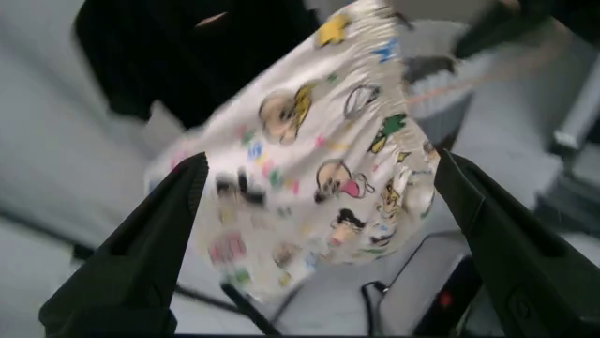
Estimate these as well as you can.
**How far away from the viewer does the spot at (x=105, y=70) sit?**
Roughly 59.1cm

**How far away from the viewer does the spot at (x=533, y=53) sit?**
Roughly 135.6cm

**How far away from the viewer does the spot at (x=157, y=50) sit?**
Roughly 54.7cm

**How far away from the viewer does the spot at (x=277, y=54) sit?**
Roughly 54.5cm

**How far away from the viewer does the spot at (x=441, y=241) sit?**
Roughly 83.1cm

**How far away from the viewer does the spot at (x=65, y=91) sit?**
Roughly 110.1cm

